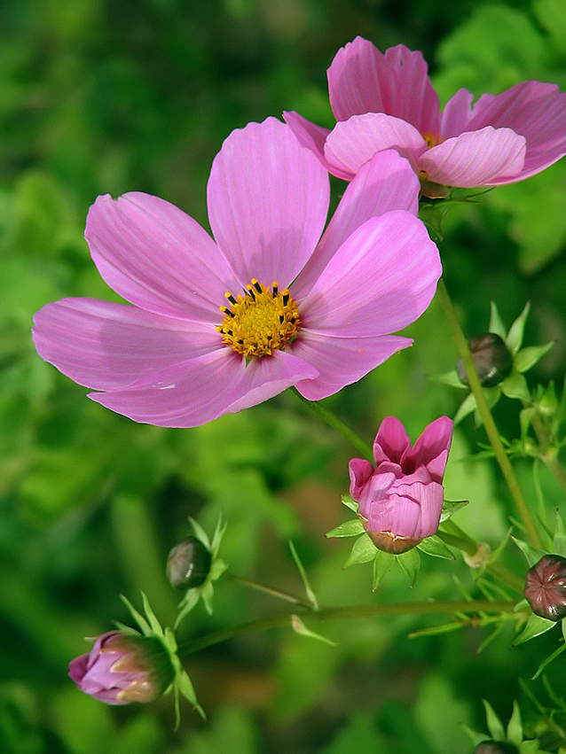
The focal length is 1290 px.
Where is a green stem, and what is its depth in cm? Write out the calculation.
Location: (349, 613)
Opposite edges: (181, 645), (514, 602)
Size in pixels = √((514 − 181)² + (645 − 602)²) = 336 px
True size ≈ 5.9 cm
Distance = focal length × true size ÷ size in pixels = 1290 × 5.9 ÷ 336 = 22.7 cm
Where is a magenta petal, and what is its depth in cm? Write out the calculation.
Location: (114, 341)
Opposite edges: (35, 338), (217, 345)
Size in pixels = √((217 − 35)² + (345 − 338)²) = 182 px
True size ≈ 3.3 cm
Distance = focal length × true size ÷ size in pixels = 1290 × 3.3 ÷ 182 = 23.4 cm
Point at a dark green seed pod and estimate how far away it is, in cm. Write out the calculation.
Location: (488, 360)
Opposite edges: (468, 384), (499, 336)
Size in pixels = √((499 − 468)² + (384 − 336)²) = 57 px
True size ≈ 1.1 cm
Distance = focal length × true size ÷ size in pixels = 1290 × 1.1 ÷ 57 = 24.9 cm
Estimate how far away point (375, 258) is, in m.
0.225
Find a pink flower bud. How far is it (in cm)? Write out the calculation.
Location: (401, 484)
Opposite edges: (383, 549), (442, 416)
Size in pixels = √((442 − 383)² + (549 − 416)²) = 145 px
True size ≈ 2.3 cm
Distance = focal length × true size ÷ size in pixels = 1290 × 2.3 ÷ 145 = 20.5 cm
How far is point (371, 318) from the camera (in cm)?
22.9
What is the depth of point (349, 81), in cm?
23.4
